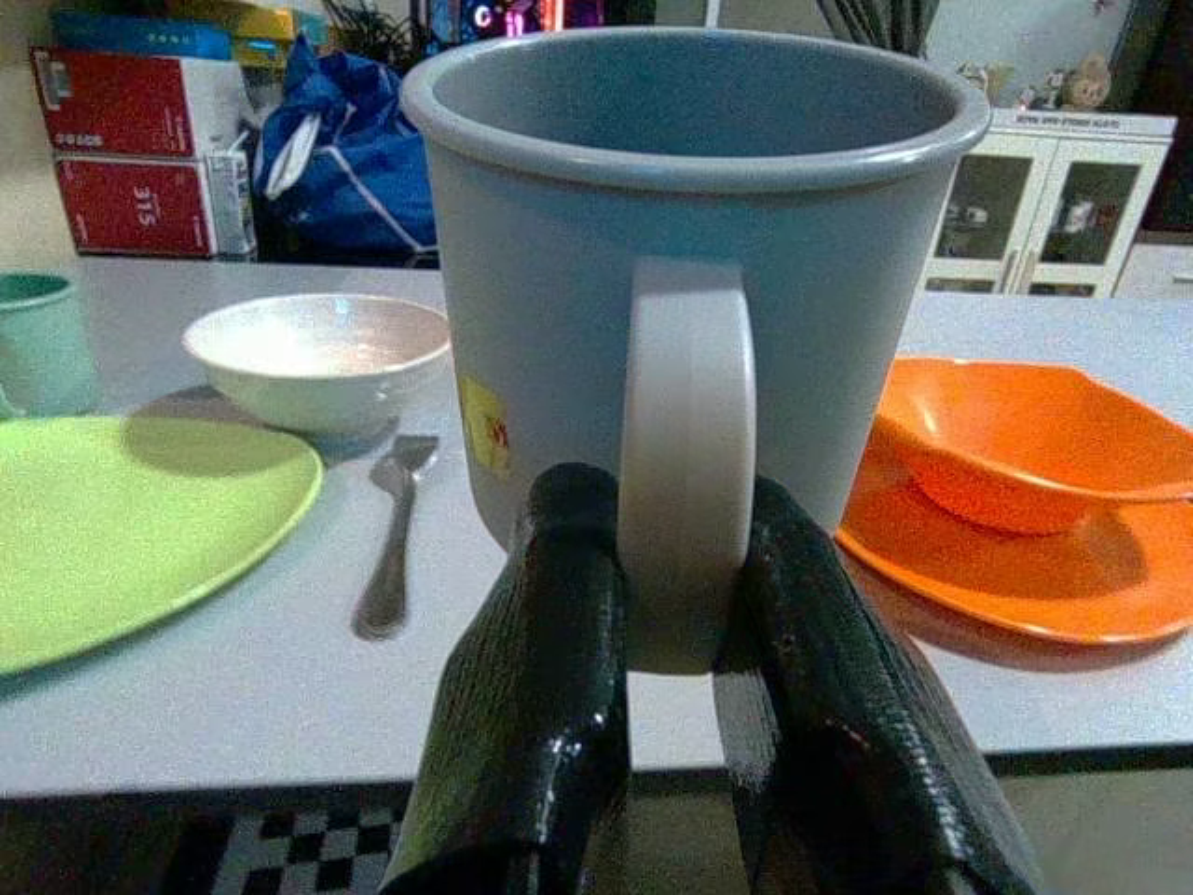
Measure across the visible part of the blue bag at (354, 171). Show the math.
Actual size: about 22.3 cm
Edge pixels: (327, 247), (391, 72)
Apparent size = sqrt((391 - 327)^2 + (247 - 72)^2) = 186 px
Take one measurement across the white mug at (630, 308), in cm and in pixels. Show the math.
Actual size: about 6.9 cm
Edge pixels: (440, 238), (875, 400)
Apparent size = sqrt((875 - 440)^2 + (400 - 238)^2) = 464 px
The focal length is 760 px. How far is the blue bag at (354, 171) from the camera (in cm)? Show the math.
Distance from the camera = focal length * actual size / apparent size = 760 * 22.3 / 186 = 91.1 cm
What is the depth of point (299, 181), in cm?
87.4
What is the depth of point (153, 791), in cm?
23.8
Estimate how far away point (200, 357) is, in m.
0.40
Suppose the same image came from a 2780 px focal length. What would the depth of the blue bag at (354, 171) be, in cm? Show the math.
Distance from the camera = focal length * actual size / apparent size = 2780 * 22.3 / 186 = 333.3 cm
